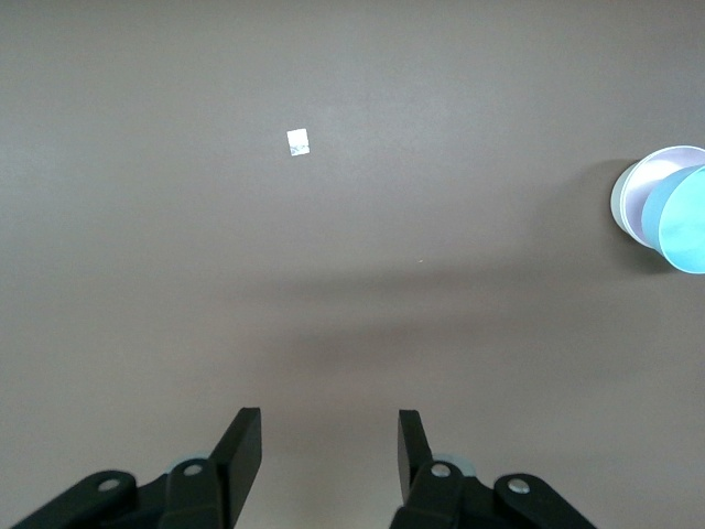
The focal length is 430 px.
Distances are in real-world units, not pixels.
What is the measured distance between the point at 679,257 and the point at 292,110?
0.472 m

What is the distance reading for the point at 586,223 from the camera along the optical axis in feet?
1.779

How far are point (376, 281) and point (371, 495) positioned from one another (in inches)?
12.88

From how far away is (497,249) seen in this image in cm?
55.5

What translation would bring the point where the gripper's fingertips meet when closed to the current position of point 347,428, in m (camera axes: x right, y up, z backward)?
(-0.002, -0.167, -0.450)

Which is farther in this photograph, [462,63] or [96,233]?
[96,233]

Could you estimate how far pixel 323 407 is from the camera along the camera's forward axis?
2.000ft

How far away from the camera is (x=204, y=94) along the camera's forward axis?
0.537 metres

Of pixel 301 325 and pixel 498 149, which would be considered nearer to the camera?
pixel 498 149

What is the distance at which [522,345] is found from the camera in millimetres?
577

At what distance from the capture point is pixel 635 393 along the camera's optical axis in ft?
1.907

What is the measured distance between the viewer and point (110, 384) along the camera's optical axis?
62.1 centimetres

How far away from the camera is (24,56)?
0.540 metres

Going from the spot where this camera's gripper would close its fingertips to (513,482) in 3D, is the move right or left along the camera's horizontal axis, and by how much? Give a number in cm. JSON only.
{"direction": "right", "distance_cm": 5.0}

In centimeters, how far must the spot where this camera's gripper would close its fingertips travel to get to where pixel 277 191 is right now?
43.4

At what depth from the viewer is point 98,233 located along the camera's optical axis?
1.899 ft

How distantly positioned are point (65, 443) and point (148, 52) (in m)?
0.579

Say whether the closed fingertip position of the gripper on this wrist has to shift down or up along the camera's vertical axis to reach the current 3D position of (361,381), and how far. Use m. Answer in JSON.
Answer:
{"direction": "down", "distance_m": 0.096}

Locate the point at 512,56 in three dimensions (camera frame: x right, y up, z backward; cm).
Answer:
(18.9, 25.6, -51.0)

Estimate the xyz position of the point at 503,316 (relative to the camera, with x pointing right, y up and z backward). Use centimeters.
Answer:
(19.8, -6.4, -57.1)

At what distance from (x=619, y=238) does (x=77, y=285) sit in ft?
2.408

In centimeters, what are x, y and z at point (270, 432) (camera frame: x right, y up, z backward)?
(-12.5, -23.8, -62.1)

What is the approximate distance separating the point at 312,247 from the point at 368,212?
88 mm

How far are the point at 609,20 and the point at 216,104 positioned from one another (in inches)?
19.05

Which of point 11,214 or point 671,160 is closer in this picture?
point 671,160
